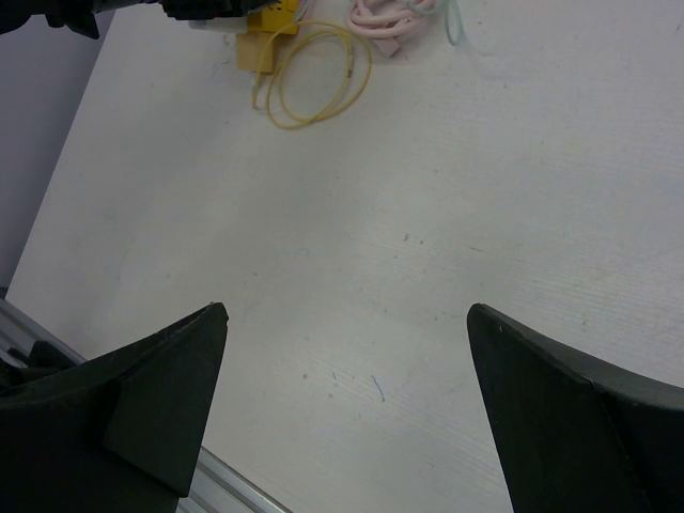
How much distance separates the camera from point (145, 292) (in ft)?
1.71

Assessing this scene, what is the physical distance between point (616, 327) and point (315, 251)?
261 mm

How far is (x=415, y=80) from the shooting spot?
40.6 centimetres

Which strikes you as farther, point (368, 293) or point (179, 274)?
point (179, 274)

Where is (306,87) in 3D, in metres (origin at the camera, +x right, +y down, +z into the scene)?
(-0.050, -0.197, 0.469)

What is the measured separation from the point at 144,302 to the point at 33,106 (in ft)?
1.38

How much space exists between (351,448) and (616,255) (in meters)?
0.26

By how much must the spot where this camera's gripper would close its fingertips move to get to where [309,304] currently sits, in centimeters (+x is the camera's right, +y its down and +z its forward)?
(-3.9, 2.2, 26.0)

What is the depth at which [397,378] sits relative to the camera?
35.5cm

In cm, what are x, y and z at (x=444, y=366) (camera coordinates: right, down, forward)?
(7.6, 8.3, 34.0)

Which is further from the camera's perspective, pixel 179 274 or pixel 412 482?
pixel 179 274

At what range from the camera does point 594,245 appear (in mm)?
307

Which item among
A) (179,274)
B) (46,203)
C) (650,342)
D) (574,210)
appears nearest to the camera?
(650,342)

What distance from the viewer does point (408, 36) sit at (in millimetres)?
419

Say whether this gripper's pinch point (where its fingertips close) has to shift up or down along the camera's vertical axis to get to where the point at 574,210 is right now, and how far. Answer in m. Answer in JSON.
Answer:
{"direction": "up", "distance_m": 0.059}

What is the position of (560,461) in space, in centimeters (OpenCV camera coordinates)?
(4.3, 4.0, 8.5)

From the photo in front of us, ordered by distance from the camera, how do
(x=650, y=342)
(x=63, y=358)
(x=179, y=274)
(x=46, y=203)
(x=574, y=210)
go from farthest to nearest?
(x=46, y=203)
(x=63, y=358)
(x=179, y=274)
(x=574, y=210)
(x=650, y=342)

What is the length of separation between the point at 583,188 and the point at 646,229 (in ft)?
0.17

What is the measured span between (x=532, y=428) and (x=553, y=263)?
250 mm

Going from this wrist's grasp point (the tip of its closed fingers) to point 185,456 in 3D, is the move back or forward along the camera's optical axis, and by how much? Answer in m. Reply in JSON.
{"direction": "back", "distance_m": 0.037}

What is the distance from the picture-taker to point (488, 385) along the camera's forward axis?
12.8cm

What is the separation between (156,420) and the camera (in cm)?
9.6

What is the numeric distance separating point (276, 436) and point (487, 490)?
0.636ft

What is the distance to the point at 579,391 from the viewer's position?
0.08m

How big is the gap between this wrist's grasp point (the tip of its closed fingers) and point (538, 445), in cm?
7.4

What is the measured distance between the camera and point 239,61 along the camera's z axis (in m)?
0.48

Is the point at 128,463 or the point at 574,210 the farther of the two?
the point at 574,210
